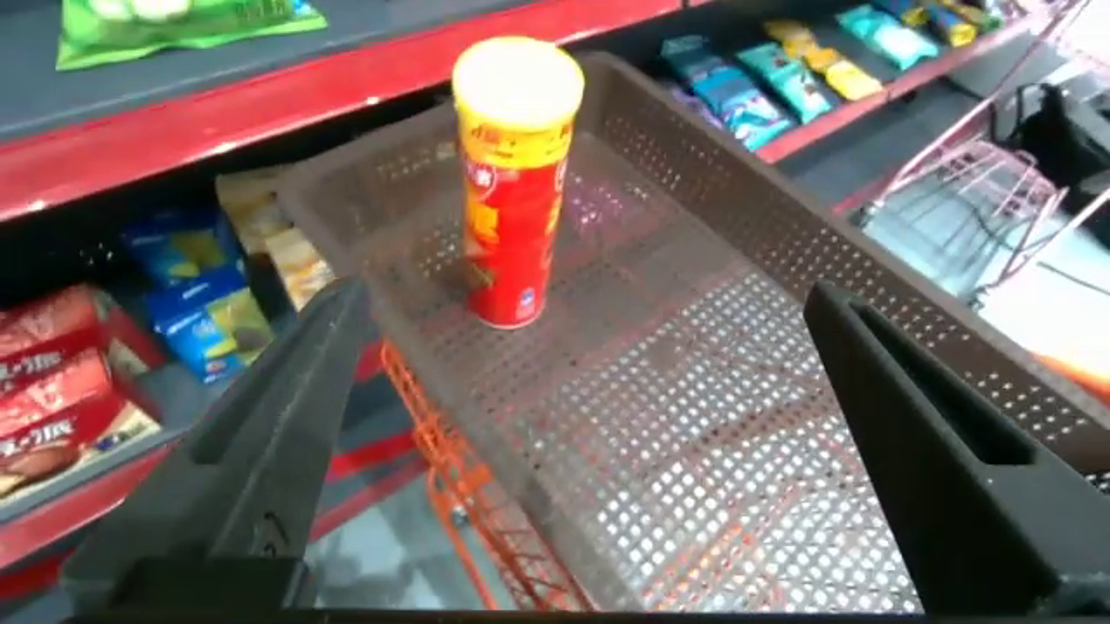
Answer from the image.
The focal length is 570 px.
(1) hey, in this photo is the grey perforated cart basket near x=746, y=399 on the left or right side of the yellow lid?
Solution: Right
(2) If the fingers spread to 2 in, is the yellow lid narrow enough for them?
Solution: No
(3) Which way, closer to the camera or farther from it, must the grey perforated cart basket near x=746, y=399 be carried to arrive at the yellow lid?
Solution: Closer
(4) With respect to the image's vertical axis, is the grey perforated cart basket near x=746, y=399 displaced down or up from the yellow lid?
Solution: Down
